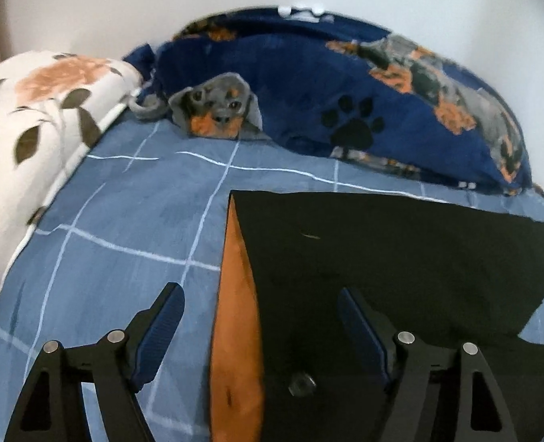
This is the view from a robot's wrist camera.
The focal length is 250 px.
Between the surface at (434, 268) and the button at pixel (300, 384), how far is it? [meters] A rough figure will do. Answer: 0.17 m
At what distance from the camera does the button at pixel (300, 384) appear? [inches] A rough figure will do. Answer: 5 in
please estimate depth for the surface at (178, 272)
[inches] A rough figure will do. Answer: 7 in
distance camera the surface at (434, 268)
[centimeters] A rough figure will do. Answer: 20 cm
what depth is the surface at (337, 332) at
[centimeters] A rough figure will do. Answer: 15 cm
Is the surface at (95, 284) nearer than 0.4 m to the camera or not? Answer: Yes
